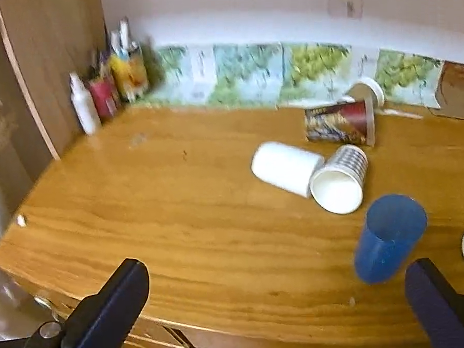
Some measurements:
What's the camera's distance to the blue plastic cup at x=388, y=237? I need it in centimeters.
28
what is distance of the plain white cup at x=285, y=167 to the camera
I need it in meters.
0.43
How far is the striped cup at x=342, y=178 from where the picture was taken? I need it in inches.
16
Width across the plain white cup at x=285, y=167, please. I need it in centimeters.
6
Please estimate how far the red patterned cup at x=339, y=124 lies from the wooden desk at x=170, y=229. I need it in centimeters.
31
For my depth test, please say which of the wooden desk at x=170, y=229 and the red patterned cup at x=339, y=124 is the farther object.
red patterned cup
